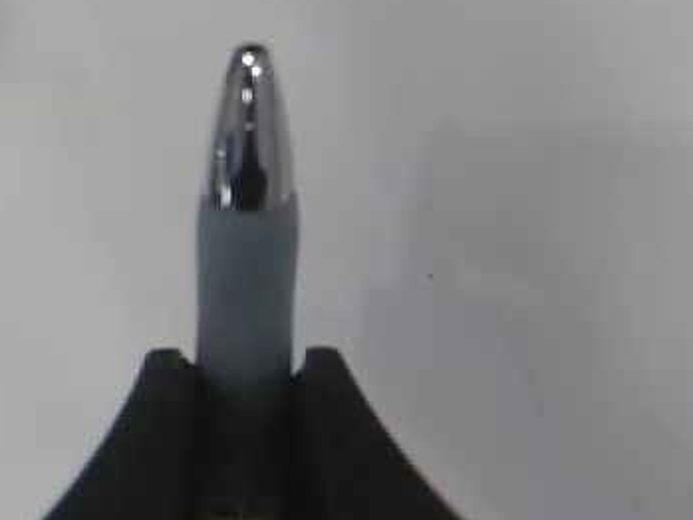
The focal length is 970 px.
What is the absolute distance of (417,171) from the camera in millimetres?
203

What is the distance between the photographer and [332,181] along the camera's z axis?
0.205m

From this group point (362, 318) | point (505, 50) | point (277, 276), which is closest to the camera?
point (277, 276)

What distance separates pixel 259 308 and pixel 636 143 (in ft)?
0.386

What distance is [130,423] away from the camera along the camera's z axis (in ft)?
0.316

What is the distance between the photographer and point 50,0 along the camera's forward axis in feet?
0.649

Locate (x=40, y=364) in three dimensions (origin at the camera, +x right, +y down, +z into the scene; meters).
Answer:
(-0.072, 0.025, 0.226)

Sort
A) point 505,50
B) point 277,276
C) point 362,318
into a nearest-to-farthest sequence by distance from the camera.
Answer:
point 277,276 → point 505,50 → point 362,318

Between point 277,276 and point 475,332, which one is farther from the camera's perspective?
point 475,332

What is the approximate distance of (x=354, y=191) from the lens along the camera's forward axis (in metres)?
0.206

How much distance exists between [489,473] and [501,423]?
0.48 inches

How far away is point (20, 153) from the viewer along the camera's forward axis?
8.25 inches

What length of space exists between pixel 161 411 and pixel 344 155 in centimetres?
11.3

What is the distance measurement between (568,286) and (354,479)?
0.129 metres

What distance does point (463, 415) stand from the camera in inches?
8.66

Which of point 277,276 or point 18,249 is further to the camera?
point 18,249

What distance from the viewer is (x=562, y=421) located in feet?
0.716

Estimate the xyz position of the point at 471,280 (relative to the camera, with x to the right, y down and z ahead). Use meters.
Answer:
(0.026, 0.004, 0.210)

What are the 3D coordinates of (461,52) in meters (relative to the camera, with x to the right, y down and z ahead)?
(0.023, -0.041, 0.194)

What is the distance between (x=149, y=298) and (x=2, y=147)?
47 mm

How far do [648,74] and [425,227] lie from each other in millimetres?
52

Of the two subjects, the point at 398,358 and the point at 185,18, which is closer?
the point at 185,18

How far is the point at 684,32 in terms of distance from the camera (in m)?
0.191
